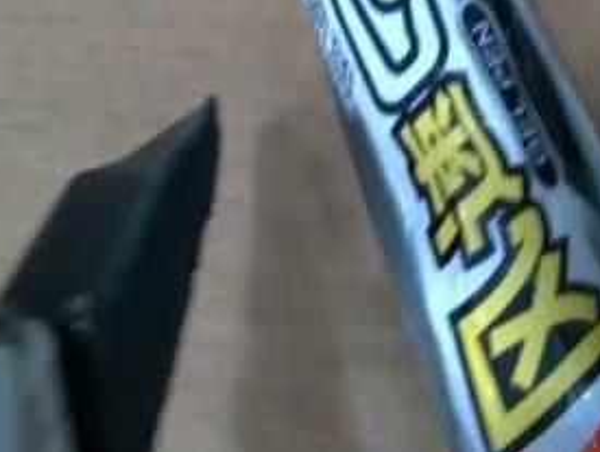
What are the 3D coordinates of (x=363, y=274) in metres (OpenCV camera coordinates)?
(0.012, 0.007, 0.134)

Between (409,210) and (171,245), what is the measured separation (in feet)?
0.118

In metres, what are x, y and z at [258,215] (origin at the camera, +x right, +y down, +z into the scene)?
(-0.008, -0.002, 0.143)

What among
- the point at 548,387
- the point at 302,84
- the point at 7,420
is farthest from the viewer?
the point at 302,84

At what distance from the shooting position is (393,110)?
0.110 m

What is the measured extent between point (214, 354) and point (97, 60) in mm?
60

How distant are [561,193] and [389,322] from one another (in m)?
0.041

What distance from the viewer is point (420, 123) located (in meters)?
0.108

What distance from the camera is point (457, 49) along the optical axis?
10.7cm

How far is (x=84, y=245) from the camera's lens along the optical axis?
95 mm

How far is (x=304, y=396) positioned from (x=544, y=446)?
5.0 cm

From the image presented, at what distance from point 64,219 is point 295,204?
52mm

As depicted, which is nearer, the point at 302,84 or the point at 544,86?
the point at 544,86

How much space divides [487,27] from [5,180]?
110 millimetres

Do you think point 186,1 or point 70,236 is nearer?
point 70,236

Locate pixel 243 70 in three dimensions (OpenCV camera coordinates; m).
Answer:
(-0.012, -0.025, 0.151)

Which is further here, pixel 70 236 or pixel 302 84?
pixel 302 84

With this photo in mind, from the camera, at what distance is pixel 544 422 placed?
0.095 meters

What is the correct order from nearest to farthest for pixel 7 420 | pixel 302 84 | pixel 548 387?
1. pixel 7 420
2. pixel 548 387
3. pixel 302 84

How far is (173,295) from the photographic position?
11.1 centimetres

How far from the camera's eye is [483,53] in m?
0.106

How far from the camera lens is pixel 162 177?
10.4 cm

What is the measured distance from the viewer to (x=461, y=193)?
103mm
